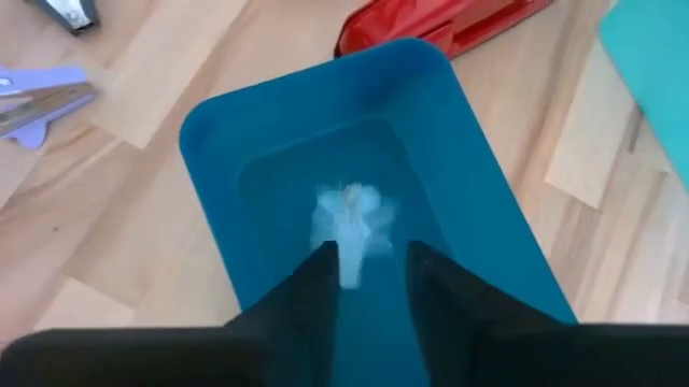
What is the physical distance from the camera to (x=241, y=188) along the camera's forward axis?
20.5 cm

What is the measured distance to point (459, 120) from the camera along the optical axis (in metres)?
0.166

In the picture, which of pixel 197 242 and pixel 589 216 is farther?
pixel 589 216

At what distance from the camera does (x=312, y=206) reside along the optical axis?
20.7 cm

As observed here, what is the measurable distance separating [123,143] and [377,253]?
163mm

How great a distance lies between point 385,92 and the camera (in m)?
0.203

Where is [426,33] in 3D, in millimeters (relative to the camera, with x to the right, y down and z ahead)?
(48, -91, 195)

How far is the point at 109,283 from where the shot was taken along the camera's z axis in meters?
0.188

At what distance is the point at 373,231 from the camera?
0.684 feet

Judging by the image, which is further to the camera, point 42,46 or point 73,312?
point 42,46

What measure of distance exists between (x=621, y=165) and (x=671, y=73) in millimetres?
63

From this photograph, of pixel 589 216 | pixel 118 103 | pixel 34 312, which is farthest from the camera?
pixel 589 216

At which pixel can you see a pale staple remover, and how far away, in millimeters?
(350, 224), 208 millimeters

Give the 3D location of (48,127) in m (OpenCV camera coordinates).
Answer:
(-0.170, -0.040, 0.200)

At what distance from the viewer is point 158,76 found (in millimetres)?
214

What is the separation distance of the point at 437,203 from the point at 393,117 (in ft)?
0.199

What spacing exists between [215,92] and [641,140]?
295mm

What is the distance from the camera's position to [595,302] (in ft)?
0.714
